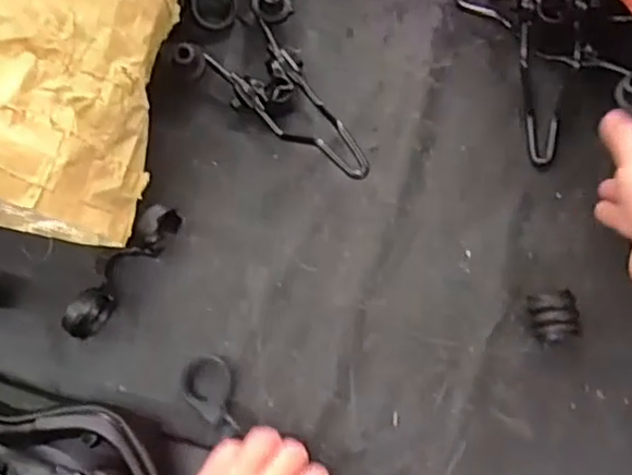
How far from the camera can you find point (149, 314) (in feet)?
1.88

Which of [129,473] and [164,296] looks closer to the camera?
[129,473]

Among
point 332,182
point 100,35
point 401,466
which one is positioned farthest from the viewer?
point 332,182

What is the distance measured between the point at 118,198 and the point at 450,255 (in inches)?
10.69

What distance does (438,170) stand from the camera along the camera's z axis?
60.2cm

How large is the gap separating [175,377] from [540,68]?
39.5 centimetres

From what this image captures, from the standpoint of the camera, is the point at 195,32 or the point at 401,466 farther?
the point at 195,32

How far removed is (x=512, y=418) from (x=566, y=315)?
92 mm

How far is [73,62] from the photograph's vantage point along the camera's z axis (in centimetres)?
48.1

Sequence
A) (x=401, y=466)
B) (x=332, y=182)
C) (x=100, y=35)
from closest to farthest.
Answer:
(x=100, y=35)
(x=401, y=466)
(x=332, y=182)

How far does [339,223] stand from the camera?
0.59 metres

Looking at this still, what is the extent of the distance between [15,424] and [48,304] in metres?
0.10

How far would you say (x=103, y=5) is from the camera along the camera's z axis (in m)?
0.47

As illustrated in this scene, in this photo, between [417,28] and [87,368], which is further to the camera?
[417,28]

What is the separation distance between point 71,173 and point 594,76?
0.44 meters

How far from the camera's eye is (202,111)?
610 millimetres

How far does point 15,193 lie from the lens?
457 mm

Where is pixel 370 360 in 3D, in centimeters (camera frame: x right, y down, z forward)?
(4.4, 9.9, 56.2)

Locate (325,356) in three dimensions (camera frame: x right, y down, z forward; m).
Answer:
(0.008, 0.097, 0.563)

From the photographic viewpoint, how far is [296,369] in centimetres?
56.2

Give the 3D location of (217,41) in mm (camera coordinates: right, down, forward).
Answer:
(-88, -174, 622)

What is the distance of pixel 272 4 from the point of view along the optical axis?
592 mm

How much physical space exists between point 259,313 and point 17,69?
255 millimetres
